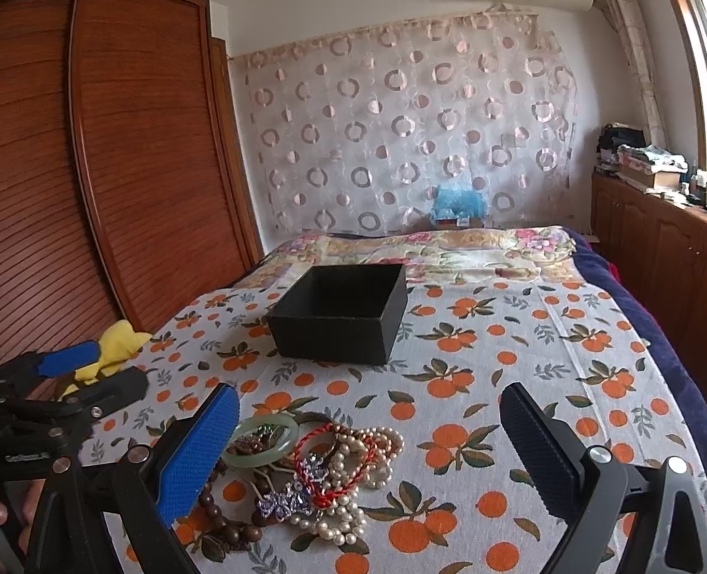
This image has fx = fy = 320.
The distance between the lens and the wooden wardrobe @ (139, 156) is 0.84 metres.
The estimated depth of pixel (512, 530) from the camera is 0.14 metres.
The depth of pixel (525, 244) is 1.22 metres.
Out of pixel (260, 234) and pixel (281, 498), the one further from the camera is pixel (260, 234).
